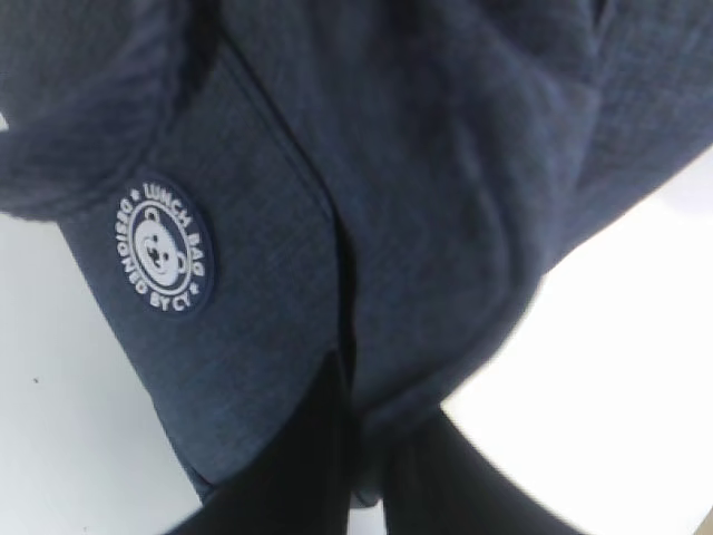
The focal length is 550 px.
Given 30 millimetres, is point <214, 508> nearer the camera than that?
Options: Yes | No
No
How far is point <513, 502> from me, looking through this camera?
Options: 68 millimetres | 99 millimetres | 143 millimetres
68 millimetres
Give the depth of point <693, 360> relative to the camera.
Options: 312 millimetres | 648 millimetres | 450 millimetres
312 millimetres
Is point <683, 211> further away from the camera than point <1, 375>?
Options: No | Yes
Yes
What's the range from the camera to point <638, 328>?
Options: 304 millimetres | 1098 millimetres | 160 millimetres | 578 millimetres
304 millimetres
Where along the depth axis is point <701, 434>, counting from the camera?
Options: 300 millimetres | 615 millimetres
300 millimetres
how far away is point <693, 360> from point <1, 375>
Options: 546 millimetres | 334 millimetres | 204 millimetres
334 millimetres
